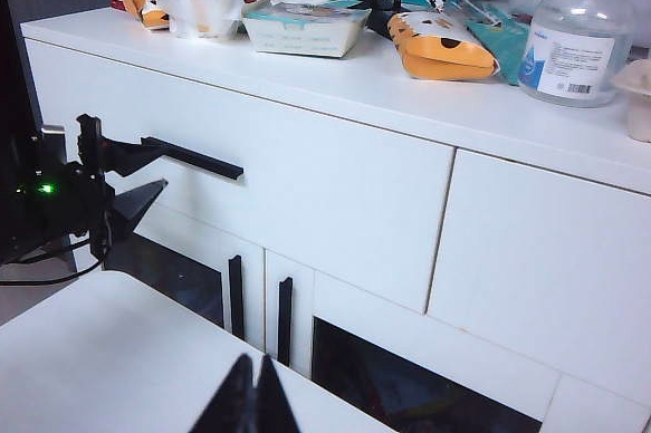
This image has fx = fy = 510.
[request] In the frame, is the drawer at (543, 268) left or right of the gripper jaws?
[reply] right
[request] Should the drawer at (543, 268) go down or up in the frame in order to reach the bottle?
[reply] up
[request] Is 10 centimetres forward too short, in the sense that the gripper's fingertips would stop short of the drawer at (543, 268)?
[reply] yes
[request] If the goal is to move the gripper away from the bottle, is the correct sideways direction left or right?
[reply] left
